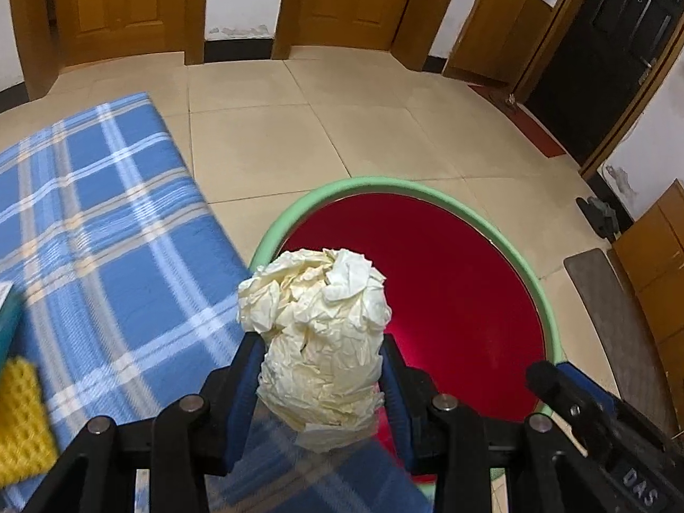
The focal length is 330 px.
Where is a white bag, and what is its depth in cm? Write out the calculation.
Location: (318, 310)
Edge pixels: (264, 359), (382, 337)
Apparent span = sqrt((382 - 264)**2 + (359 - 337)**2) = 120 px
Real span ~ 4.0 cm
Depth = focal length * real span / apparent span = 330 * 4.0 / 120 = 11.0 cm
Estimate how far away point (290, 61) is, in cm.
150.4
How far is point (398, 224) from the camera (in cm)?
29.9
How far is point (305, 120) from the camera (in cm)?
120.9
